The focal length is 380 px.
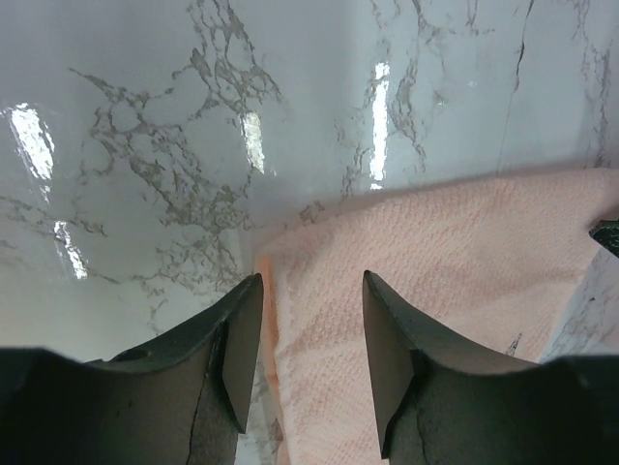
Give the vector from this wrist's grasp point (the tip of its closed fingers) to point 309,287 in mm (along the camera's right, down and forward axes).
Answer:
(-1, 6, 25)

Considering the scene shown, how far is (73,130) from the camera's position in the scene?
0.120 m

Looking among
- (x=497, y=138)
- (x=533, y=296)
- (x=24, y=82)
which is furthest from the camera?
(x=533, y=296)

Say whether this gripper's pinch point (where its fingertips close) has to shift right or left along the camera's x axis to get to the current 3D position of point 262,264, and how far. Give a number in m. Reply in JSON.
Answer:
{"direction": "left", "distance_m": 0.020}

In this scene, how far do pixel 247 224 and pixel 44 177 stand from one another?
73 mm

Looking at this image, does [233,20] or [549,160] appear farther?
[549,160]

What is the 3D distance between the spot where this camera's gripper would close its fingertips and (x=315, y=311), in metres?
0.040

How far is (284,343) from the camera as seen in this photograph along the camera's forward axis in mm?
178

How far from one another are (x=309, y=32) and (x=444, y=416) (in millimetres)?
134

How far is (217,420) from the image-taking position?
3.24 inches

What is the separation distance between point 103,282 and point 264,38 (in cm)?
10.9

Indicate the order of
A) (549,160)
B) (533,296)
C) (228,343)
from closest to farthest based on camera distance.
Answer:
(228,343)
(549,160)
(533,296)

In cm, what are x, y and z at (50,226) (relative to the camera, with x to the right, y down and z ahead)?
(-9.1, -0.3, 12.9)

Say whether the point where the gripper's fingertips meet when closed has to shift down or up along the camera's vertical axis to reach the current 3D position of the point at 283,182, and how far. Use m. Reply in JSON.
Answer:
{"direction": "up", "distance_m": 0.040}

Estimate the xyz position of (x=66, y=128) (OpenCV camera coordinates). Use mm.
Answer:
(-79, -34, 120)

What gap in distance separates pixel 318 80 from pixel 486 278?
0.551ft

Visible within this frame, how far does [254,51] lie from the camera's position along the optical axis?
0.135 metres

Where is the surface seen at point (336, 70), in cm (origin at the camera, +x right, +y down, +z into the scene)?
(0.8, -6.5, 15.1)

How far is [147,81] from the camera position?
0.124 m

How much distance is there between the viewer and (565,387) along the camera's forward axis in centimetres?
3.4

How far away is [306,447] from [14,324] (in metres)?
0.167

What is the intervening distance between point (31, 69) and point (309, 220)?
0.112 metres

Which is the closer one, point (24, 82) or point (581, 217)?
point (24, 82)

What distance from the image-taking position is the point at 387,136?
175mm

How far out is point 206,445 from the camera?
0.249 ft

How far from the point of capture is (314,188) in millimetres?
169
